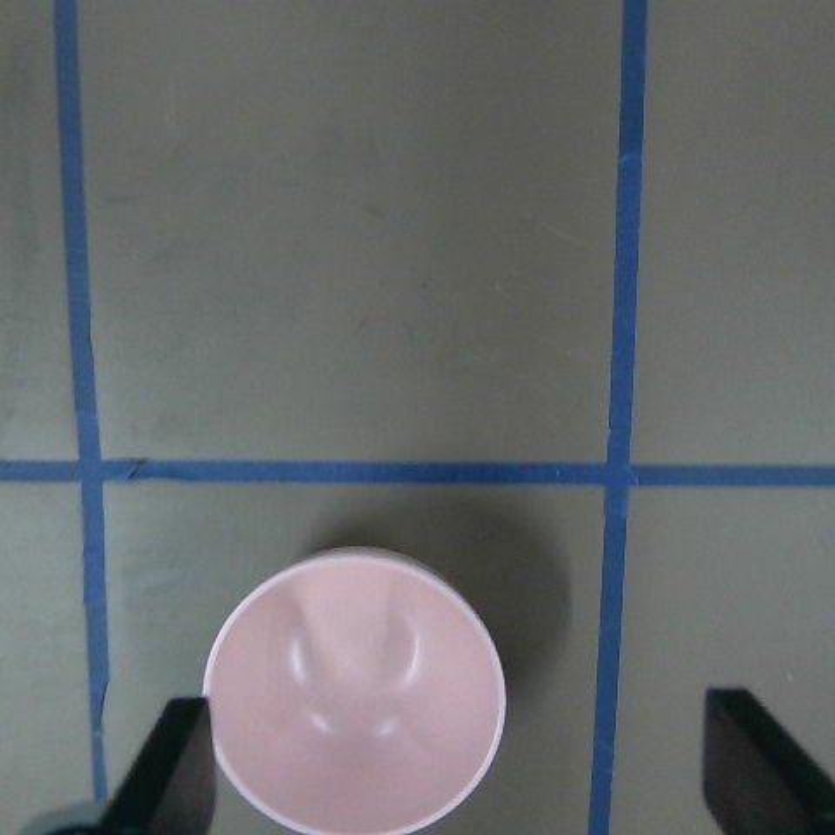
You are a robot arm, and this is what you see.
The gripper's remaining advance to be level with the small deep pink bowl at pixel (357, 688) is 0.199 metres.
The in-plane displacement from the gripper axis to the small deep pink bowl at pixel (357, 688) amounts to 0.030 metres left and 0.085 metres down.
